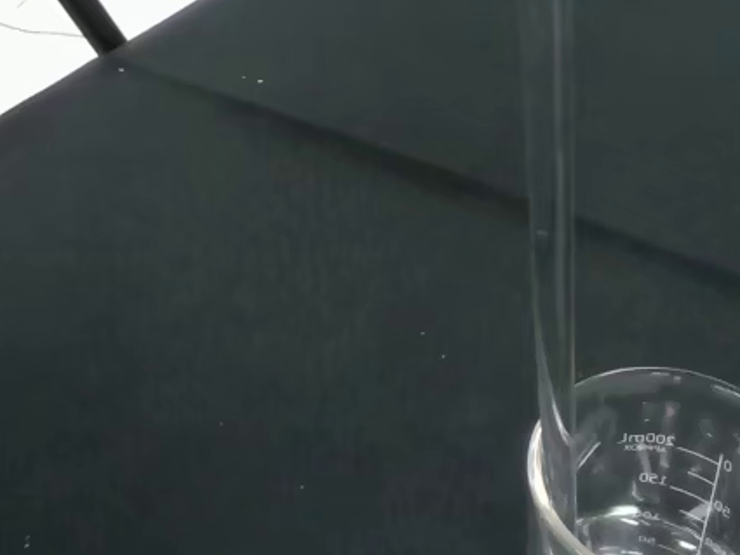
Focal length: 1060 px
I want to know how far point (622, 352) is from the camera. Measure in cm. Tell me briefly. The camera is separated from point (622, 352) by 41.6 cm.
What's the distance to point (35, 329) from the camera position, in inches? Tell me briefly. Measured from the camera, point (35, 329) is 17.3 in away.
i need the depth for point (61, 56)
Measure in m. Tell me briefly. The distance between the lens and point (61, 56) is 2.038 m.
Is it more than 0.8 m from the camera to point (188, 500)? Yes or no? no
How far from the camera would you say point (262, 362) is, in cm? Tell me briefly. Point (262, 362) has a depth from the camera of 42.0 cm.
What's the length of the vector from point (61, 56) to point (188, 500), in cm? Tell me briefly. The distance separating point (61, 56) and point (188, 500) is roughly 181.6 cm.
